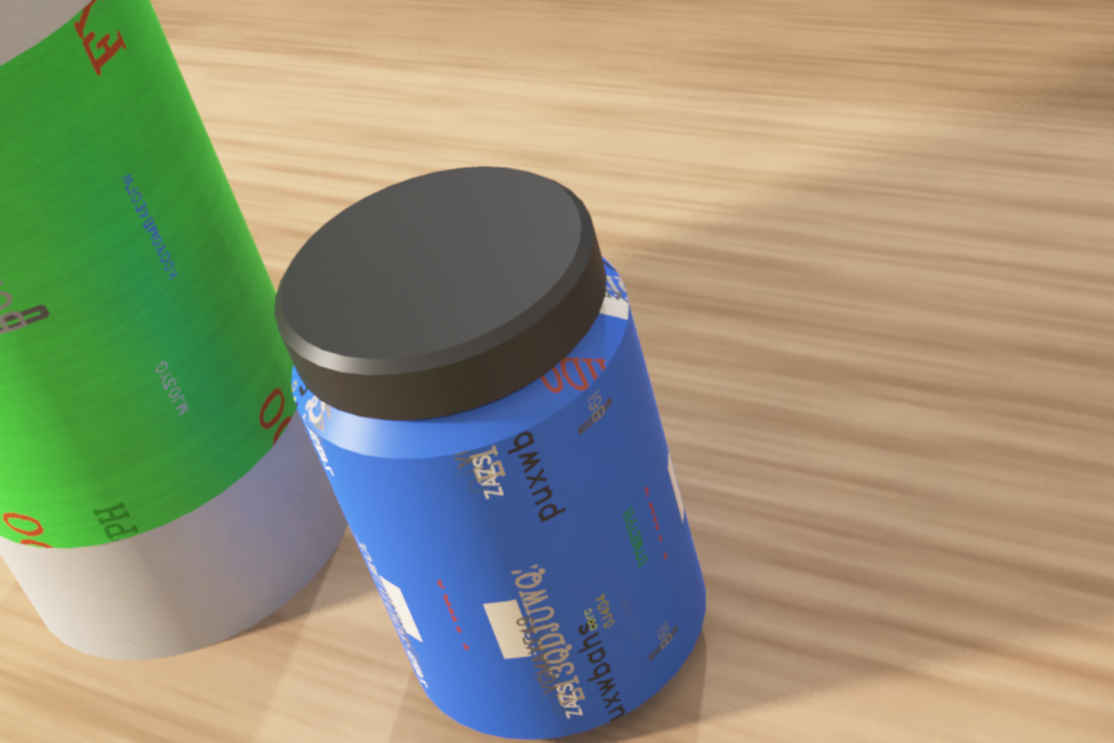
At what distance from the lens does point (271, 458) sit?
40.4cm

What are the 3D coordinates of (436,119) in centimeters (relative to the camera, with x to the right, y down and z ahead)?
(-4.1, -8.5, 58.2)

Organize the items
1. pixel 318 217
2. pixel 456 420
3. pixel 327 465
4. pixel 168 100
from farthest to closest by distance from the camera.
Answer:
pixel 318 217 > pixel 168 100 > pixel 327 465 > pixel 456 420

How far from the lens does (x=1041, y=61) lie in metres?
0.522

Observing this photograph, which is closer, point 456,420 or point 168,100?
point 456,420

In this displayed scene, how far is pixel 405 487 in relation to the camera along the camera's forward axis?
31.8cm

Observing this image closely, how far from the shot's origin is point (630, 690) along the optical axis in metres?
0.359

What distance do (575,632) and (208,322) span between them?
108mm

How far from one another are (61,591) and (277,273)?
0.507ft

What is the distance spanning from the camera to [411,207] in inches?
13.33

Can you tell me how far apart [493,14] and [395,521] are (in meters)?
0.344

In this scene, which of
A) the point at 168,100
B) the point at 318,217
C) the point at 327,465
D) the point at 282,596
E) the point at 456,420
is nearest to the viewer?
the point at 456,420

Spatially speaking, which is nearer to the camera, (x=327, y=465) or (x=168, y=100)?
(x=327, y=465)

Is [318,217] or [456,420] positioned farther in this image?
[318,217]

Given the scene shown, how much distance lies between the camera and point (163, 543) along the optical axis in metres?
0.394

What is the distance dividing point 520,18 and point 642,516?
32.4 centimetres

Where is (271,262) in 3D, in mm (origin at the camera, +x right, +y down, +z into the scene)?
(-90, -34, 539)

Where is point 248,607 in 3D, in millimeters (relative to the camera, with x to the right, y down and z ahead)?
(-74, 57, 414)

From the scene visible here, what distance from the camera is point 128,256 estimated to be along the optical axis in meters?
0.357

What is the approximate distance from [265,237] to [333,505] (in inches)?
5.82

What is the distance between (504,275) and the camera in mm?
314

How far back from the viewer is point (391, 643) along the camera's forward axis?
40.2 cm

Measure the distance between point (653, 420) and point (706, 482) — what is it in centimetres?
7.9
